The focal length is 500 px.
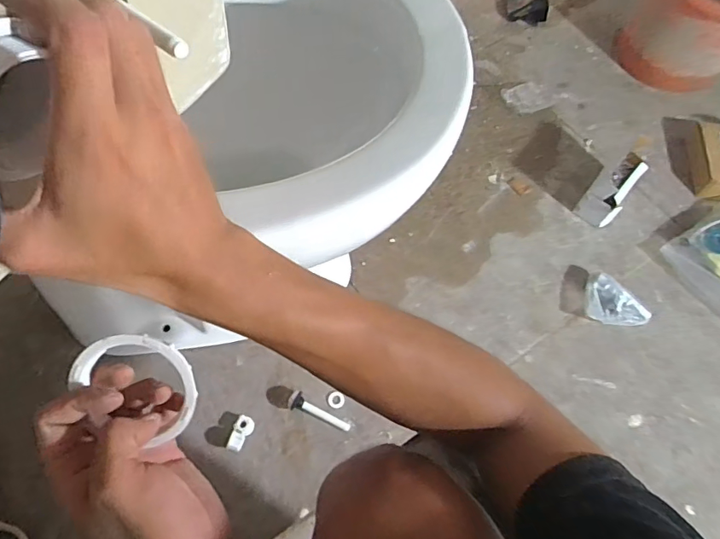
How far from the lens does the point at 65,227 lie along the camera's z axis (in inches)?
8.26

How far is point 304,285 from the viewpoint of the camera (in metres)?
0.286

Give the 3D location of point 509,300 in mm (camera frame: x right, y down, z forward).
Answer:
(218, 45, 723)

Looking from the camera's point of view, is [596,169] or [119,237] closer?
[119,237]

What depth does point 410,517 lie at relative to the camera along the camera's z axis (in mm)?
293

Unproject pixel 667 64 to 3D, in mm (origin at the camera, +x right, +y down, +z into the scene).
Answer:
(546, -364, 879)

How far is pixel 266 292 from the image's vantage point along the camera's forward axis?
0.879ft

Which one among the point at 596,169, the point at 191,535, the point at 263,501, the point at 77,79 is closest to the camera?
the point at 77,79

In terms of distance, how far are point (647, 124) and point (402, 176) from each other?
69.7cm

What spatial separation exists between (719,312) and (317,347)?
2.356 feet

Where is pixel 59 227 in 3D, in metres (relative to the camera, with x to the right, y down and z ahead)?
(-0.127, -0.018, 0.209)

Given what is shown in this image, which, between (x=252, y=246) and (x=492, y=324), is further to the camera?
(x=492, y=324)

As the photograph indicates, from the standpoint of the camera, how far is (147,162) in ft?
0.700

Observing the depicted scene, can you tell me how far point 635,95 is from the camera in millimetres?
915

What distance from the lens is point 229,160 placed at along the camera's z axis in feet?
1.969

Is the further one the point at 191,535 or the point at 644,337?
the point at 644,337

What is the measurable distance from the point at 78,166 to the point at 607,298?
2.288ft

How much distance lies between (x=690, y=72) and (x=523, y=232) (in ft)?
1.419

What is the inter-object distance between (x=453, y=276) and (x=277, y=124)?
1.100 ft

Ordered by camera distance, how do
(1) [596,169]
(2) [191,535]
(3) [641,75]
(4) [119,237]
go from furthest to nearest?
(3) [641,75] → (1) [596,169] → (2) [191,535] → (4) [119,237]

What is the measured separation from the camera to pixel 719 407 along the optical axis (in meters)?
0.669

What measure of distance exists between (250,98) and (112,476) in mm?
430

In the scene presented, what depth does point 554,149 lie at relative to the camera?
2.804 feet
